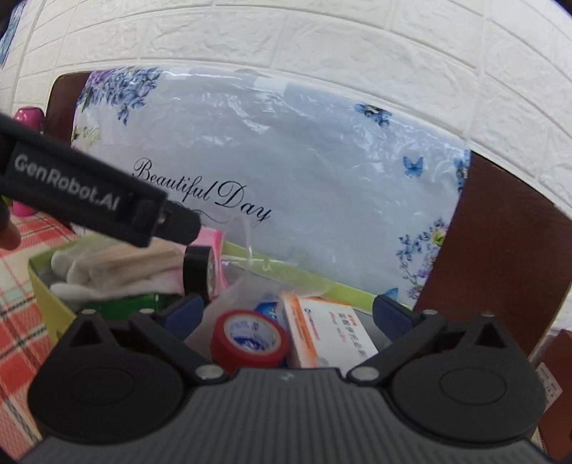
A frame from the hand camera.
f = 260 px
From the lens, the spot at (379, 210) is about 214 millimetres away.
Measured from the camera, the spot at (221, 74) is 221 millimetres away.
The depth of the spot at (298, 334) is 167 millimetres.
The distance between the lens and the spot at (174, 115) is 237 millimetres.
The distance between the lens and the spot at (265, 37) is 219 millimetres.
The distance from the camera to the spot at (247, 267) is 247 millimetres.
